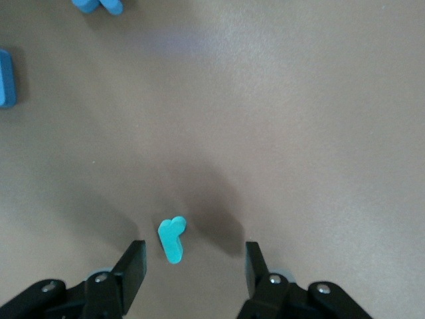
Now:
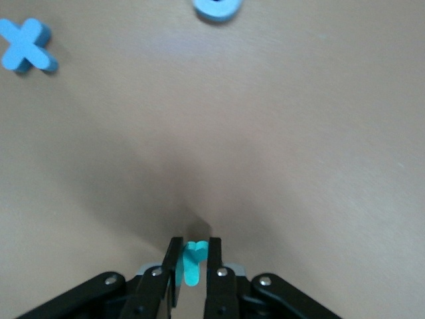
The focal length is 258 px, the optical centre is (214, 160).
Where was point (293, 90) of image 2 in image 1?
[349, 58]
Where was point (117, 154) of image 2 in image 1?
[168, 106]
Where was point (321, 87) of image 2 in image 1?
[377, 58]
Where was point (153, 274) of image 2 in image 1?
on the gripper
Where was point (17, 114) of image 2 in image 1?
[74, 55]
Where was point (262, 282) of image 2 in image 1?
on the gripper
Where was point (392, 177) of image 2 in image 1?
out of view
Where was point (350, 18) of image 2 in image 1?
out of view
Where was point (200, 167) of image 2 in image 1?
[250, 128]
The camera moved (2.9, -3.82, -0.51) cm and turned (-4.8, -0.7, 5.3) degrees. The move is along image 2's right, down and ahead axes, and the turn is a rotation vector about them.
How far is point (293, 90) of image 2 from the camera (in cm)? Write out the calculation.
In image 1: (349, 58)
Lens distortion: small
Corrected for the turn = (349, 58) rotated by (4.8, 0.7, -5.3) degrees = (347, 18)
Disparity in y = 18 - 90 = -72 px
Pixels from centre = 18 - 160 = -142 px
Depth = (focal length * move down - pixels from centre * move ahead) / disparity = (258 * (-3.82) - (-142) * (-0.51)) / (-72) = (-985.56 - 72.42) / (-72) = -1057.98 / (-72) = 14.7 cm
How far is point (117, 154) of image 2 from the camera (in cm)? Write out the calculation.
In image 1: (168, 106)
Lens distortion: small
Corrected for the turn = (168, 106) rotated by (4.8, 0.7, -5.3) degrees = (164, 88)
Disparity in y = 88 - 154 = -66 px
Pixels from centre = 88 - 160 = -72 px
Depth = (focal length * move down - pixels from centre * move ahead) / disparity = (258 * (-3.82) - (-72) * (-0.51)) / (-66) = (-985.56 - 36.72) / (-66) = -1022.28 / (-66) = 15.5 cm
